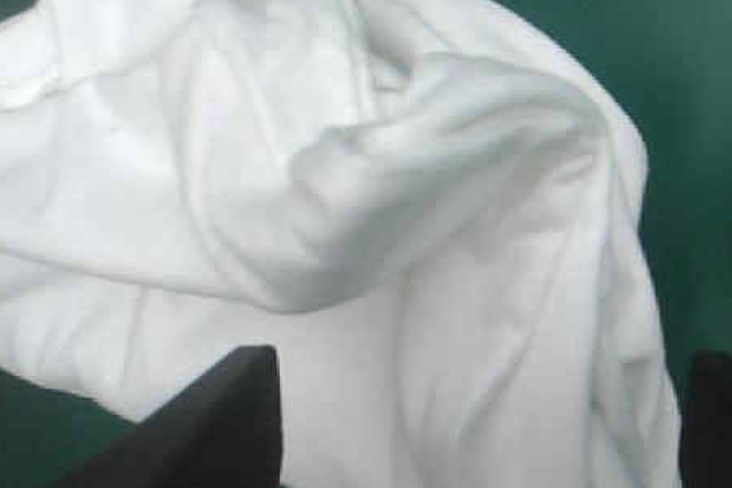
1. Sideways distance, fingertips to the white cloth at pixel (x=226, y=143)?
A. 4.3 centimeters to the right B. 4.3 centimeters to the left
B. 4.3 centimeters to the left
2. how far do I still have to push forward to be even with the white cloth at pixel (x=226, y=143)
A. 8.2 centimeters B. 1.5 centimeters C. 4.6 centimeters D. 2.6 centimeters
D. 2.6 centimeters
